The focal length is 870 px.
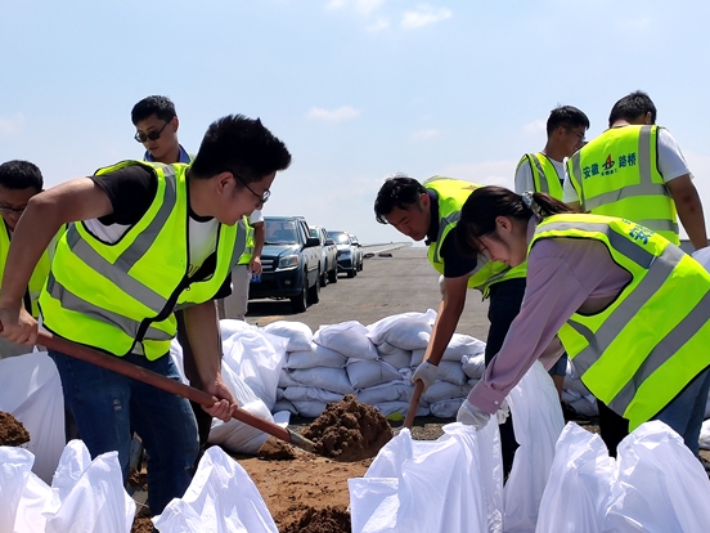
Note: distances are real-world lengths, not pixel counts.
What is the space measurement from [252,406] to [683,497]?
2892 mm

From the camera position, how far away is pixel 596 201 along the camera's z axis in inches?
163

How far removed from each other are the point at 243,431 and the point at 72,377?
6.60ft

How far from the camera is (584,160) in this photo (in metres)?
4.16

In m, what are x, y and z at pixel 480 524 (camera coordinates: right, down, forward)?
(0.31, 0.63, 2.13)

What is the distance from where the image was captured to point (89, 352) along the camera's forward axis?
2.45 meters

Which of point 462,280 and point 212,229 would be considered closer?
point 212,229

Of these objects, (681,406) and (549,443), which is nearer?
(681,406)

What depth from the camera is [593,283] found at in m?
2.16

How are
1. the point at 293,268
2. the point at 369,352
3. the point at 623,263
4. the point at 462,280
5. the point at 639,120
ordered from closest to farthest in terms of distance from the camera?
the point at 623,263
the point at 462,280
the point at 639,120
the point at 369,352
the point at 293,268

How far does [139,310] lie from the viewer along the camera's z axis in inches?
97.6

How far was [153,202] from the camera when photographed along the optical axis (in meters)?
2.34

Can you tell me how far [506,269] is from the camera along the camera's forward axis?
11.6 ft

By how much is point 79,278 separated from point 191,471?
72 cm

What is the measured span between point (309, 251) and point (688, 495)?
1148 centimetres

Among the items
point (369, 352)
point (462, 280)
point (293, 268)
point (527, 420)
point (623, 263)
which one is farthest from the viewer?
point (293, 268)

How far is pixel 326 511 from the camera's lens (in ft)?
9.74

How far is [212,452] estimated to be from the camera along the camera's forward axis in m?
2.06

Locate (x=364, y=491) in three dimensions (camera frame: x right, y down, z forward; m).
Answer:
(0.02, 0.48, 1.87)

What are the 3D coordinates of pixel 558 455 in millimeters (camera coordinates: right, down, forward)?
(489, 452, 2089)

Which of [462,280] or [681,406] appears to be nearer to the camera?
[681,406]

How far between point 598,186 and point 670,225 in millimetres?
384

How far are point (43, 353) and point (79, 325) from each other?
142 centimetres
